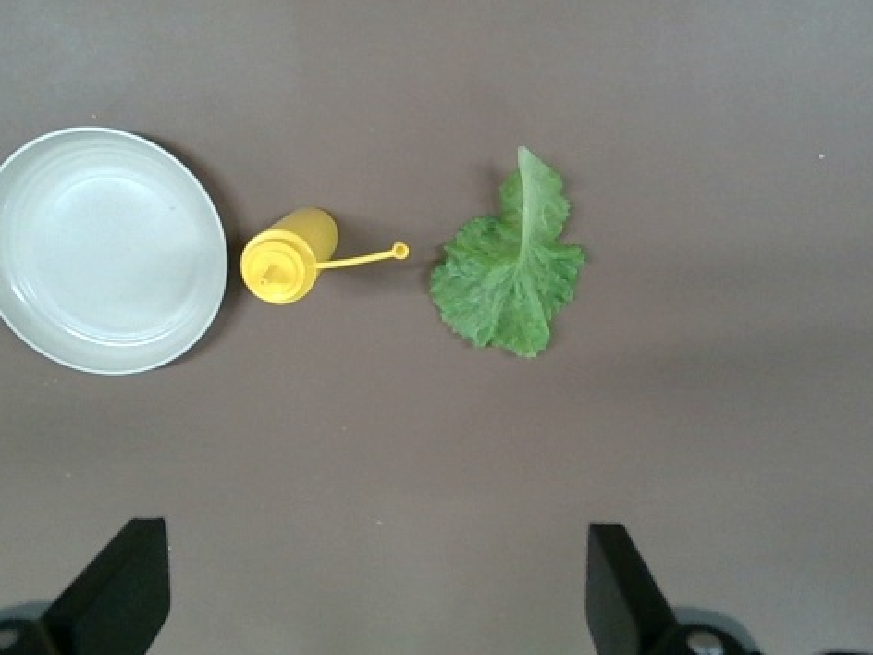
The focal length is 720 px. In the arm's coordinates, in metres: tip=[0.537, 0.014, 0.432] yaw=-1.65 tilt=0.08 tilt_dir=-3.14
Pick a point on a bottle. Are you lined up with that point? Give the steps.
Bottle: at (291, 269)
Going straight down, the gripper lands at: (409, 251)
Offset right in the image ≈ -0.069 m
Offset up in the image ≈ 0.014 m, after correcting for the viewing angle (in raw pixels, the point is below the landing spot)
Image right, in the arm's axes = (cos(yaw), sin(yaw)) = (cos(-1.65), sin(-1.65)) = (-0.079, -0.997)
Image up, in the arm's axes = (-sin(yaw), cos(yaw)) = (0.997, -0.079)
Move = offset right · image right + offset up · image up = -0.069 · (-0.079, -0.997) + 0.014 · (0.997, -0.079) = (0.019, 0.068) m
New position = tip + move = (0.537, 0.014) + (0.019, 0.068) = (0.556, 0.082) m
Length of the move = √(0.019² + 0.068²) = 0.071 m
Lined up (within 0.02 m)? 0.071 ≥ 0.02, so no
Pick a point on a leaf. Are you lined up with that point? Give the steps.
Leaf: at (511, 269)
Going straight down, the gripper lands at: (409, 251)
Offset right in the image ≈ 0.081 m
Offset up in the image ≈ -0.013 m
Image right, in the arm's axes = (cos(yaw), sin(yaw)) = (cos(-1.65), sin(-1.65)) = (-0.079, -0.997)
Image up, in the arm's axes = (-sin(yaw), cos(yaw)) = (0.997, -0.079)
Move = offset right · image right + offset up · image up = 0.081 · (-0.079, -0.997) + (-0.013) · (0.997, -0.079) = (-0.019, -0.080) m
New position = tip + move = (0.537, 0.014) + (-0.019, -0.080) = (0.518, -0.066) m
Length of the move = √((-0.019)² + (-0.080)²) = 0.082 m
Lined up (within 0.02 m)? 0.082 ≥ 0.02, so no
